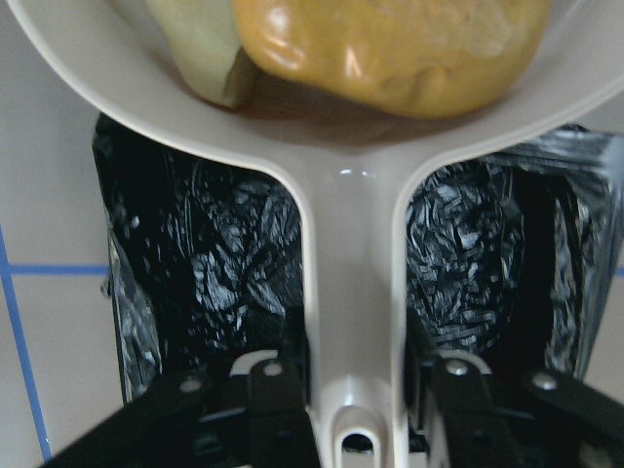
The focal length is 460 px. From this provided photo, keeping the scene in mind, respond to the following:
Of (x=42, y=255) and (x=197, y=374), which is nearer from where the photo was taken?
(x=197, y=374)

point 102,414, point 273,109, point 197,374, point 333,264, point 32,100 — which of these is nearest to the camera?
point 197,374

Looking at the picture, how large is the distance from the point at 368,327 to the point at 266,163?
0.060 metres

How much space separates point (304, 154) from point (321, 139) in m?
0.016

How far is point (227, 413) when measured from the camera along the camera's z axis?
0.101 m

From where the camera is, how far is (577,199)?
0.888ft

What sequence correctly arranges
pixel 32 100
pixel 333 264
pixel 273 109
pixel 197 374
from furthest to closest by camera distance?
1. pixel 32 100
2. pixel 273 109
3. pixel 333 264
4. pixel 197 374

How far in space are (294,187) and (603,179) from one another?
214 mm

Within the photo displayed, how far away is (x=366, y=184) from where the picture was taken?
141 mm

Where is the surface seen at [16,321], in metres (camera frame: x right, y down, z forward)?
(-0.271, 0.080, 0.405)

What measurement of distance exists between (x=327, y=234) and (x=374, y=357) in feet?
0.136

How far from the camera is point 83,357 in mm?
414

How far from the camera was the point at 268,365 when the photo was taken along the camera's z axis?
4.44 inches

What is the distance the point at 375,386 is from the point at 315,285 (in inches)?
1.47

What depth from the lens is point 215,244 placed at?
12.03 inches

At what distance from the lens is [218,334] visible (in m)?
0.316

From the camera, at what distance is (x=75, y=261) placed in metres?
0.392

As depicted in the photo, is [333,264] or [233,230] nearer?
[333,264]

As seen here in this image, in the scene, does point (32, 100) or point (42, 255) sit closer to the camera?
point (32, 100)

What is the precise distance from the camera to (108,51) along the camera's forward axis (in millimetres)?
154

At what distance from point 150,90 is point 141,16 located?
0.122 feet

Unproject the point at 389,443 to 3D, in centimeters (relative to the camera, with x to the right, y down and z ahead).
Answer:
(2.2, 6.6, 14.3)

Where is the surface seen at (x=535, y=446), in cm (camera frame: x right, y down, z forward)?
(4.9, 4.9, 10.3)
